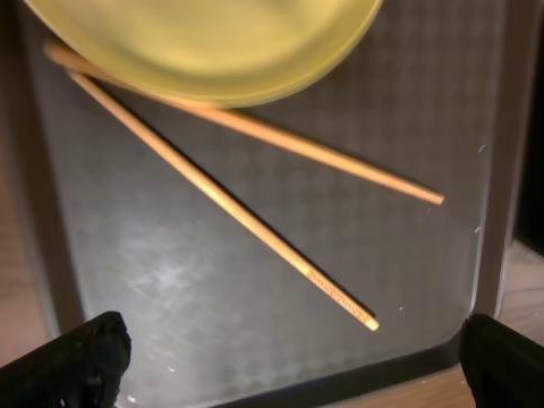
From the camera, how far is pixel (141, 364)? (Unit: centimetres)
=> 22.6
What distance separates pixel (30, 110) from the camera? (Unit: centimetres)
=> 17.8
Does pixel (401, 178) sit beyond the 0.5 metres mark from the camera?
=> No
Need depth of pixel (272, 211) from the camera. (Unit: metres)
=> 0.221
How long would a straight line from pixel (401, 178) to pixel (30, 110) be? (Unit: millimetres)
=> 209
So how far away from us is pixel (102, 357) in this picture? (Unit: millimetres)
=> 86
